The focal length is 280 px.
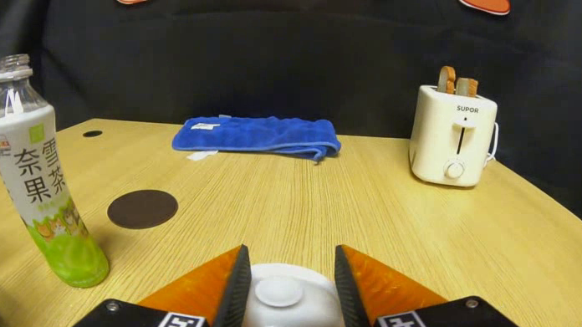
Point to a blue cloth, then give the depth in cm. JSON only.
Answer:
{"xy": [254, 136], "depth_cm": 54.3}

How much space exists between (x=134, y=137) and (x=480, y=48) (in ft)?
2.80

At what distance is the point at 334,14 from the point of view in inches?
19.18

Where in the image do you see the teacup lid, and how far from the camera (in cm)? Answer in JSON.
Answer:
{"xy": [281, 315], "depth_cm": 10.7}

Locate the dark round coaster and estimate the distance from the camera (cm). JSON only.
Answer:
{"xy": [142, 208], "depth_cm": 29.3}

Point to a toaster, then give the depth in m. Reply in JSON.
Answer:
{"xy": [452, 136], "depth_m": 0.350}

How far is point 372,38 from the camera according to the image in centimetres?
50.2

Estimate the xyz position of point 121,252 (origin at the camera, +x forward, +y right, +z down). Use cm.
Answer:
(21.3, -16.4, 10.6)

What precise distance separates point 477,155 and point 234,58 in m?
0.55

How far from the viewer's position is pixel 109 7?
0.49 metres

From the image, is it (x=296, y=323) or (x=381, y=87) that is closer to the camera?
(x=296, y=323)

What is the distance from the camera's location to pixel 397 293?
0.10 metres

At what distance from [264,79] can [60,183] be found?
0.52m

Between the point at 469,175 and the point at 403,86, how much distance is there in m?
0.29

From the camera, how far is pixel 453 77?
1.297ft

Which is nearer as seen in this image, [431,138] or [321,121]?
[431,138]

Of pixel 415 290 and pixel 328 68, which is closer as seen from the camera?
pixel 415 290

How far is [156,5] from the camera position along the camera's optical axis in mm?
496

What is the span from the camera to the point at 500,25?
40.7cm

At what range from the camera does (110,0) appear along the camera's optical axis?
0.47 m

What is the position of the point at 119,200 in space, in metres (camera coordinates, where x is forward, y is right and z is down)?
(0.301, -0.224, 0.062)
